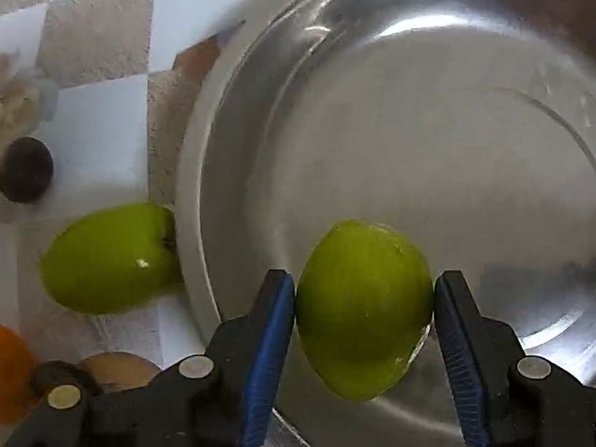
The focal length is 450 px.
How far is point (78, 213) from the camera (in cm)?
16.1
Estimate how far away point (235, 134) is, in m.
0.155
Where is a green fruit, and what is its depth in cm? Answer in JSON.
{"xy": [365, 287], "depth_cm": 11.3}
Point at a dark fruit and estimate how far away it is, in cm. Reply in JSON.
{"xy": [25, 171], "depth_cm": 14.6}
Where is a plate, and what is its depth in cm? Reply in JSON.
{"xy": [471, 98], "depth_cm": 19.6}
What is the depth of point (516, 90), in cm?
20.0
